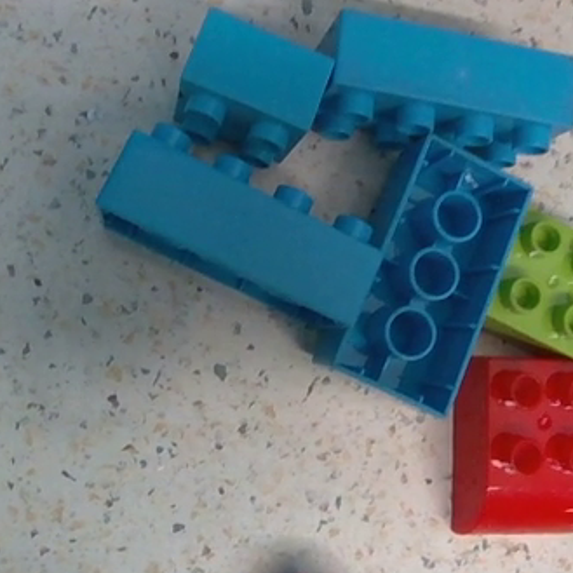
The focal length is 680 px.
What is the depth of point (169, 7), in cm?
18.6
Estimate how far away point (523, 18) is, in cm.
20.7
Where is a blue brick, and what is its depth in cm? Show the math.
Pixel: (446, 218)
Opposite edges: (378, 387), (477, 158)
Span in the image = sqrt((477 - 378)^2 + (387 - 158)^2) = 249 px
Actual span: about 6.2 cm
Distance = focal length * actual span / span in the image = 680 * 6.2 / 249 = 16.9 cm
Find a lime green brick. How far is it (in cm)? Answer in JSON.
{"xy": [559, 270], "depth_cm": 17.7}
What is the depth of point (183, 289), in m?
0.177
